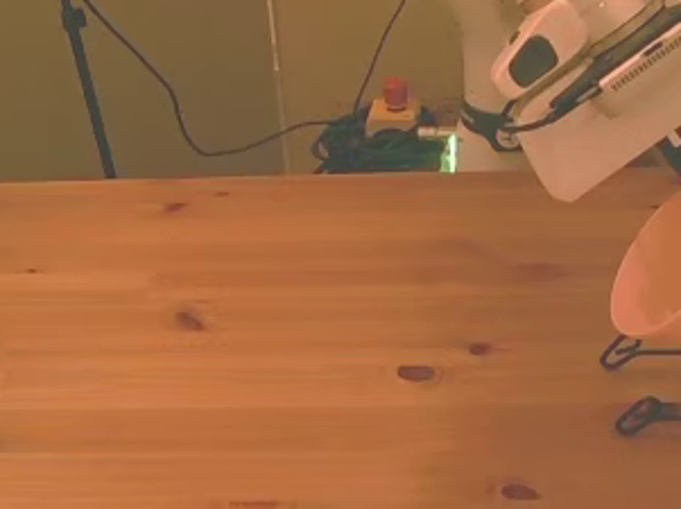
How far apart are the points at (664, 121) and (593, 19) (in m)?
0.086
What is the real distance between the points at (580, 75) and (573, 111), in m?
0.028
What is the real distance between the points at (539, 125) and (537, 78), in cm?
3.4
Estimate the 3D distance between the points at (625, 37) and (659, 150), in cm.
8.2
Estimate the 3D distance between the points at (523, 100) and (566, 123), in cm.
3.4
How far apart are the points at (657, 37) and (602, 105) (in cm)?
5.3
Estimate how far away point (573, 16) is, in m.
0.539
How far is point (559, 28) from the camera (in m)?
0.544
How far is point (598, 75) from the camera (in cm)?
56.8
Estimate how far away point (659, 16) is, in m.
0.549
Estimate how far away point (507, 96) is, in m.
0.564
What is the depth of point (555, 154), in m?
0.585
